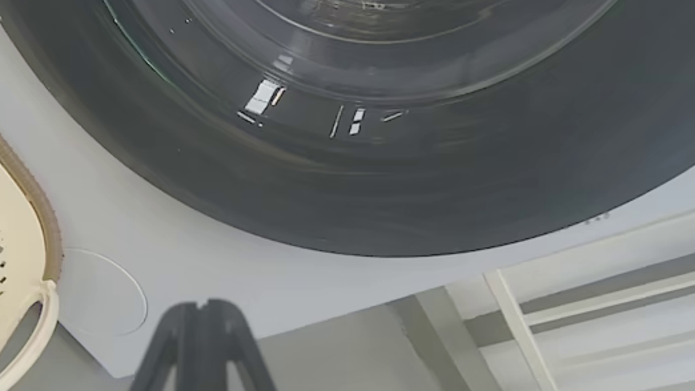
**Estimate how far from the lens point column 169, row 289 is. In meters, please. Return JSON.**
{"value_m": 0.532}

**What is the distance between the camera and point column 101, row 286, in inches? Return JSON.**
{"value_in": 21.2}

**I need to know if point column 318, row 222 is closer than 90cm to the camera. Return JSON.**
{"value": true}

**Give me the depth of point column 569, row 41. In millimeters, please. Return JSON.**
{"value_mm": 380}

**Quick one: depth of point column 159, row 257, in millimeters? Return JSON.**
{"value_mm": 512}

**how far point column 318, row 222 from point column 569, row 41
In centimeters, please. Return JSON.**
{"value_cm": 17.5}

